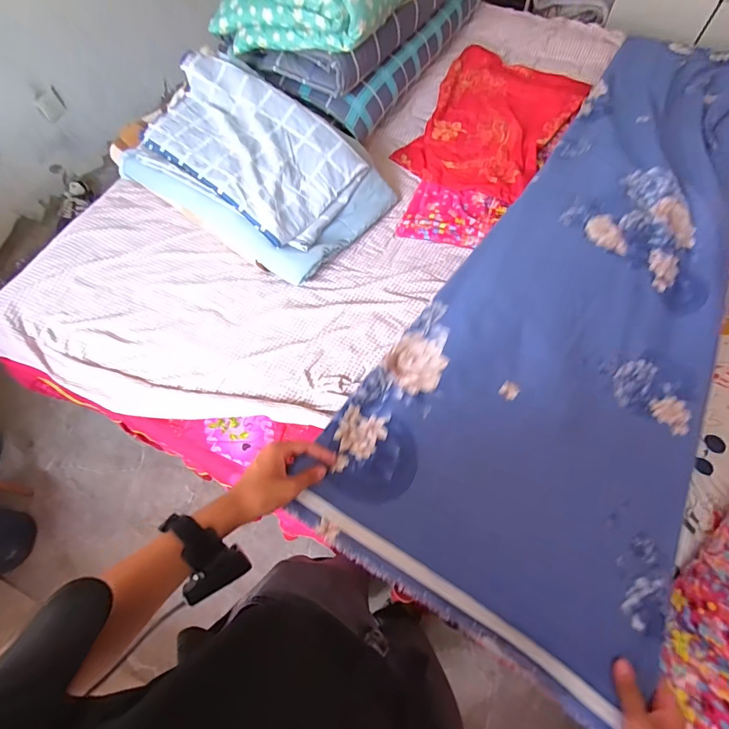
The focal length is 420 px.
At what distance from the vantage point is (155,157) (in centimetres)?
110.0

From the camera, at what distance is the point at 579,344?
68.8cm

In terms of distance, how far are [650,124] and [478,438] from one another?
3.312 feet

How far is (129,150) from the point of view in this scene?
1.14 metres

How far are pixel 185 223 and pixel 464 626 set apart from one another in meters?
1.18

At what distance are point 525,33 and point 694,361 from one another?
1.40 m

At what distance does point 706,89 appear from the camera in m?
1.23

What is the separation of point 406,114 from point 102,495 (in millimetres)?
1598

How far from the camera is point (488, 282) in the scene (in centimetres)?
72.0

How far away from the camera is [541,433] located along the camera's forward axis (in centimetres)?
63.0

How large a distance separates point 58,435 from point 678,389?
5.455 ft

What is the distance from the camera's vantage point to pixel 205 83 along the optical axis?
1132 mm

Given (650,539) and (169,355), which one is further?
(169,355)

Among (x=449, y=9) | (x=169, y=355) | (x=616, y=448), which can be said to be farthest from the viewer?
(x=449, y=9)

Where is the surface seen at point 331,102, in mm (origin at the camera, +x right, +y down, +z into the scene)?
(-91, -725, 1167)

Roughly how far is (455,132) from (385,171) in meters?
0.26

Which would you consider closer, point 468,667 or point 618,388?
point 618,388

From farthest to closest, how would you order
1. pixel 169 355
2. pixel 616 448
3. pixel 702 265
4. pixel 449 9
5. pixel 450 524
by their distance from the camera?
pixel 449 9 > pixel 169 355 > pixel 702 265 > pixel 616 448 > pixel 450 524

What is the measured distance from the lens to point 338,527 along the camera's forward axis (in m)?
0.49

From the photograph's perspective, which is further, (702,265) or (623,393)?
(702,265)

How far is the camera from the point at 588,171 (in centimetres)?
93.2

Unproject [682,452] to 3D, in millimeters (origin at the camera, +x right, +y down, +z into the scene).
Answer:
(466, 129, 619)

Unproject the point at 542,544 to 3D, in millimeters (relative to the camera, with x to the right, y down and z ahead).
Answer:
(236, 238, 560)
